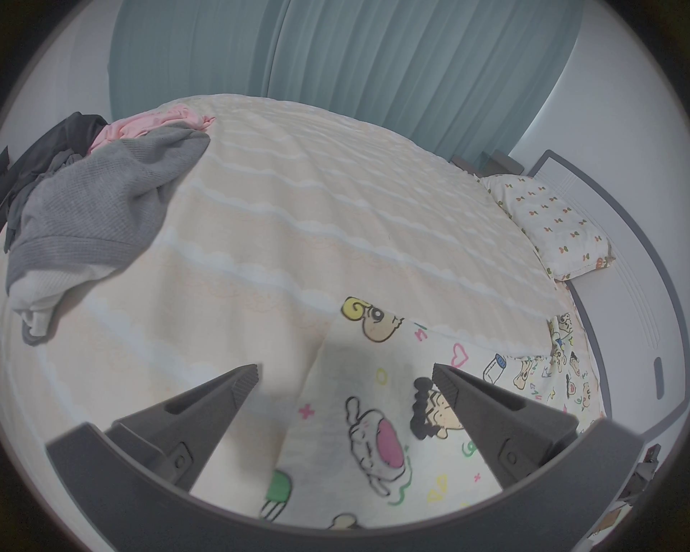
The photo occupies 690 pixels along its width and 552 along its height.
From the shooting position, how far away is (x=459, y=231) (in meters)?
0.29

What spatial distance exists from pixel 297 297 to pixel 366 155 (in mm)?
413

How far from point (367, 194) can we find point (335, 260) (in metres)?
0.15

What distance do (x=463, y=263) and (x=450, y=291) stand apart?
74 millimetres

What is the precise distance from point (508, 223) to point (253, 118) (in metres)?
0.88

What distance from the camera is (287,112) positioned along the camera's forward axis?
1.698ft

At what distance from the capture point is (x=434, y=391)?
0.12 meters

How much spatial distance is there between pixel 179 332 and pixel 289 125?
20.95 inches

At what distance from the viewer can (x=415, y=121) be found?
930 mm

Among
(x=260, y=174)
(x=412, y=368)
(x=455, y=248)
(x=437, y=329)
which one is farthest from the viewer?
(x=455, y=248)

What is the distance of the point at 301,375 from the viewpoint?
0.10 meters

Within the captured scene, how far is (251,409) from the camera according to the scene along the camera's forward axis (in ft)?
0.27

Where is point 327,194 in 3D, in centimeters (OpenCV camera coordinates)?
(-2.1, -10.3, 22.3)

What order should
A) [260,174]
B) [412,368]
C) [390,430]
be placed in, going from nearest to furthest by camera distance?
1. [390,430]
2. [412,368]
3. [260,174]

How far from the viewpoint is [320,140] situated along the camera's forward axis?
14.67 inches

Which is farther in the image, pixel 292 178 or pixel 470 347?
pixel 292 178

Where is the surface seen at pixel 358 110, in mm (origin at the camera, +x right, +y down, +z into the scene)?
(90, -1022, 912)

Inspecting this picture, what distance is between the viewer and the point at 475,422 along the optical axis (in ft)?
0.17

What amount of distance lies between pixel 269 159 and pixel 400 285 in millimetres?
261

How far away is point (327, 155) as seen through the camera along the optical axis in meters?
0.32

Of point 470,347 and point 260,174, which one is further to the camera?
point 260,174

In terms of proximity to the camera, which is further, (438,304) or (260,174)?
(260,174)

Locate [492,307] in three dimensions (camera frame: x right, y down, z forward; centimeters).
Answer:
(19.3, 4.0, 20.1)
